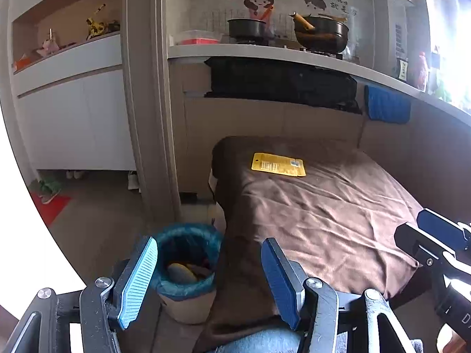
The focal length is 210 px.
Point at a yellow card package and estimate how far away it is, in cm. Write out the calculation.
Pixel: (264, 162)
Edge pixels: (252, 160), (304, 168)
Size in the image = sqrt((304 - 252)^2 + (168 - 160)^2) = 53 px
Physical size ≈ 14.3 cm
Depth = focal length * physical size / size in the image = 210 * 14.3 / 53 = 56.7 cm
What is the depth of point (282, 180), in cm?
48.3
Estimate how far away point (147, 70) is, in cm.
70.1
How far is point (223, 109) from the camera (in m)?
0.888
